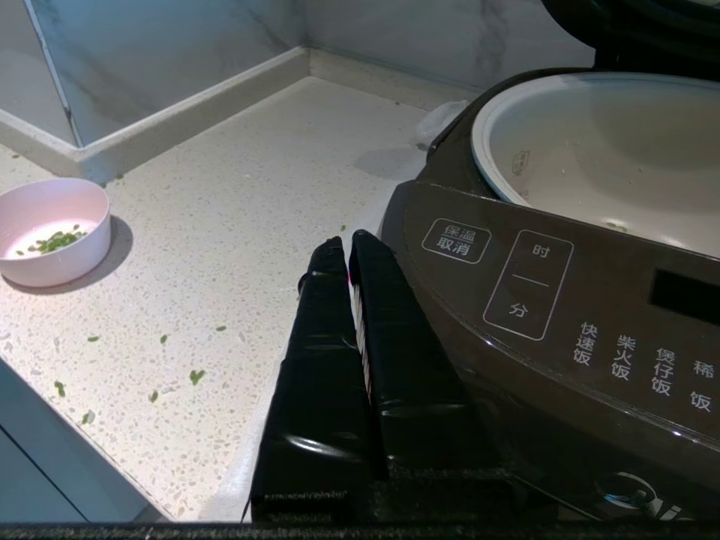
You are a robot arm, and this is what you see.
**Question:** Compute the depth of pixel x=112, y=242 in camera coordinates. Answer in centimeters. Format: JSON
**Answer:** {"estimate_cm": 45.3}

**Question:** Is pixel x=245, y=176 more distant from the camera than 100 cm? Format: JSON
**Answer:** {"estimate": false}

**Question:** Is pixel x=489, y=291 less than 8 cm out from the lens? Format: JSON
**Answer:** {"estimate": false}

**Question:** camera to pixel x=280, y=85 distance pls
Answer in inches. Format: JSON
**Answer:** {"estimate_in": 28.0}

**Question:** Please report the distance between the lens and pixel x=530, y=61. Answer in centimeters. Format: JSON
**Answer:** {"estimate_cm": 60.4}

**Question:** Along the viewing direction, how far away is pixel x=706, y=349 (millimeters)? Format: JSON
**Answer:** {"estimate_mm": 146}

